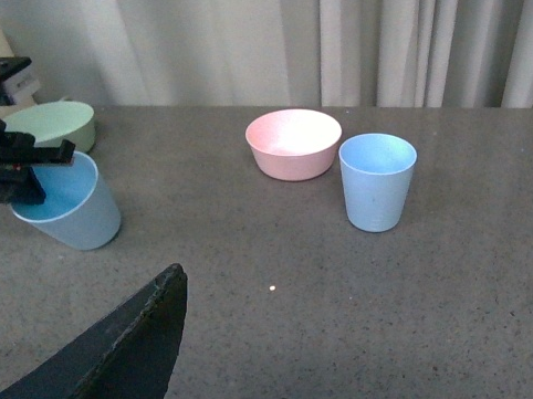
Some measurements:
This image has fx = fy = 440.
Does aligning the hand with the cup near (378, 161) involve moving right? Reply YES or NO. YES
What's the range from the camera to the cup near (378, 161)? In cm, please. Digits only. 48.7
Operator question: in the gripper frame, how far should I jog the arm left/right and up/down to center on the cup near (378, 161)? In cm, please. 4.3 to the right, then 16.2 down
